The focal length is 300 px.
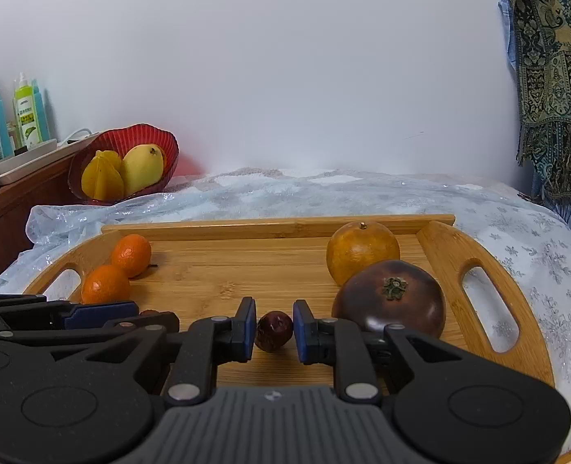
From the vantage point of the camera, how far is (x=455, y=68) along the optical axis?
46.6 cm

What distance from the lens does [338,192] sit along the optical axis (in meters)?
0.425

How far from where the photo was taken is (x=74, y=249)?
0.244m

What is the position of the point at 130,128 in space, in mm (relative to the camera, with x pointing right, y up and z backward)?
(-322, 216, -552)

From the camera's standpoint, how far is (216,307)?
0.702 ft

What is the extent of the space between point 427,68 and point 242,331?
1.936 ft

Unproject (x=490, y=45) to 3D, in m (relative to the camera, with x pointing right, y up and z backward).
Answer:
(0.418, 0.376, -0.423)

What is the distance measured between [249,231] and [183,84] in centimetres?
43.8

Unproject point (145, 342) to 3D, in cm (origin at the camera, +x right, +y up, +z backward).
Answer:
(-3.9, -3.1, -7.6)

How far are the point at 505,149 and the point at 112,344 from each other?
0.724 meters

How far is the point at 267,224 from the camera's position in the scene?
0.288 meters

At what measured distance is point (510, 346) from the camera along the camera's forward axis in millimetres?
136

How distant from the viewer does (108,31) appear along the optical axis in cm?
49.5

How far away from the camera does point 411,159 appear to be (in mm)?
571

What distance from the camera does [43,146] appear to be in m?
0.424

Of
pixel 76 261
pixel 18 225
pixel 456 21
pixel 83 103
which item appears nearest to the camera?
pixel 76 261

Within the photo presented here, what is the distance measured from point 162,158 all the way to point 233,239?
259mm

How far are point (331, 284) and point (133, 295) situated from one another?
0.163 m

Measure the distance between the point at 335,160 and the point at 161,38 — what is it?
45.1 cm

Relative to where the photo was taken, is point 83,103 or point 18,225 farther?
point 83,103

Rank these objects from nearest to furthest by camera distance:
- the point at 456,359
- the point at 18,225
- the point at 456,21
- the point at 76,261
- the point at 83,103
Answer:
the point at 456,359
the point at 76,261
the point at 18,225
the point at 456,21
the point at 83,103

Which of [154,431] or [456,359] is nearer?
[154,431]

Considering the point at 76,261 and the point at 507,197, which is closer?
the point at 76,261
